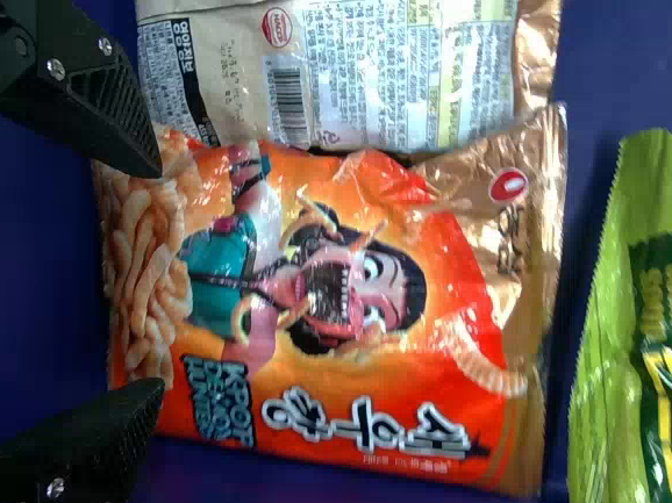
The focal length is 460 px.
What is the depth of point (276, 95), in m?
0.20
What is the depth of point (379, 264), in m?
0.18
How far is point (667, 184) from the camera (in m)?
0.18
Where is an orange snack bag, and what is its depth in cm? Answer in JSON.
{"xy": [323, 307], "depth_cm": 18.3}
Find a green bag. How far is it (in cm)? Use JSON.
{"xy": [636, 459], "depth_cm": 17.3}
